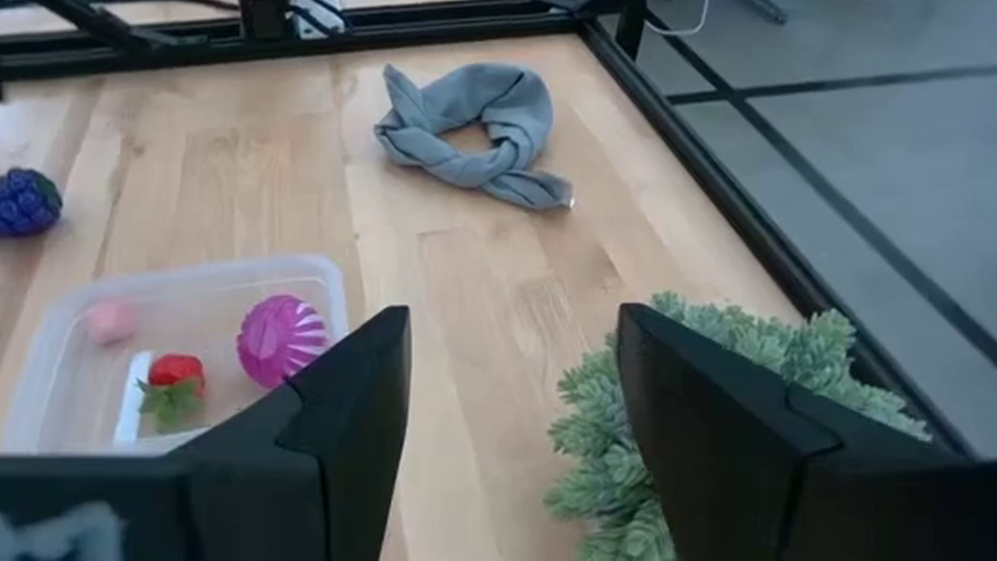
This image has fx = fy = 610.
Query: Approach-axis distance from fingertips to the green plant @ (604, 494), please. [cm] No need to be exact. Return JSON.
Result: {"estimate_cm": 9}
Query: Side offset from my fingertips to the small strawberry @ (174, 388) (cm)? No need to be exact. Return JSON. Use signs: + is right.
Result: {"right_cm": -17}
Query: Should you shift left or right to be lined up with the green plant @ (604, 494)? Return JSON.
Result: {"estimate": "right"}
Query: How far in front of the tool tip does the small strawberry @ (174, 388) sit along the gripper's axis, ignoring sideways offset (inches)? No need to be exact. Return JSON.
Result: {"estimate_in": 8}
